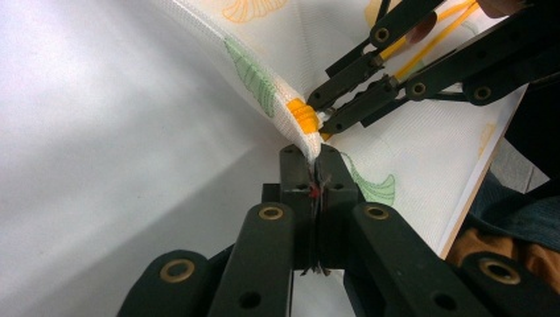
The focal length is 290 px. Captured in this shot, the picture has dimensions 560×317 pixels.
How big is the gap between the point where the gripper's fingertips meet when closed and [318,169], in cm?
2.0

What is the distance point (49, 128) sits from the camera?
0.110 m

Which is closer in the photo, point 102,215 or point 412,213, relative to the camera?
point 102,215

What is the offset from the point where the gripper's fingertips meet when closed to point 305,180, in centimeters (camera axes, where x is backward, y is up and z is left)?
(2.7, -0.4, 0.2)

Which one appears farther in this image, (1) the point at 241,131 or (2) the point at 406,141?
(2) the point at 406,141

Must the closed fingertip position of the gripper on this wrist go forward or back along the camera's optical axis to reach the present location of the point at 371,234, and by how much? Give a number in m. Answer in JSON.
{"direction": "back", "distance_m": 0.049}

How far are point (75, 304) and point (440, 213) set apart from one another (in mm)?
193

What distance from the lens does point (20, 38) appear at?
0.118 metres

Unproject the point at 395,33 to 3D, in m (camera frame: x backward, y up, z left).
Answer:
(-0.120, 0.053, -0.049)

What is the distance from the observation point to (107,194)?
11.0 centimetres

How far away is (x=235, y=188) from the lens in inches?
5.29

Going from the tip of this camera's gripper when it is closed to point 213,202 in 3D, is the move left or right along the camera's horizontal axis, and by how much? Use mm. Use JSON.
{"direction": "left", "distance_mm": 40}

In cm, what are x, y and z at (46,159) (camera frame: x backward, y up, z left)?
(-10.6, 0.0, 8.7)

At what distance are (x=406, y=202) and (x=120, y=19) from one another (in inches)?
7.35

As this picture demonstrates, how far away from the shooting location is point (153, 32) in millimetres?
144

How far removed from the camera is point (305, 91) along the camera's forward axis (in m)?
0.177

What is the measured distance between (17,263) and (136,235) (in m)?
0.035

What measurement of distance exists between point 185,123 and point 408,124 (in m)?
0.147

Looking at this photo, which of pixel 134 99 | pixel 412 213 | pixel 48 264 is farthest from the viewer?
pixel 412 213

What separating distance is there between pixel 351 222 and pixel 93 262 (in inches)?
3.60

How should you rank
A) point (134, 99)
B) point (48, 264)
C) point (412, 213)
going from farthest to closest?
1. point (412, 213)
2. point (134, 99)
3. point (48, 264)

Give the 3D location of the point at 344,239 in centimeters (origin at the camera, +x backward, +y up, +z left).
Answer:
(-7.9, -2.2, -1.8)

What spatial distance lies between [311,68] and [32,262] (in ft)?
0.543

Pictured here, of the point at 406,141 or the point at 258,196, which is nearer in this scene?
the point at 258,196

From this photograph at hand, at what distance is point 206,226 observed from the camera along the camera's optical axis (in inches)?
4.81

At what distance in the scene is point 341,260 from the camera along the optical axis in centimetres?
8.0

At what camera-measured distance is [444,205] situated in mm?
187
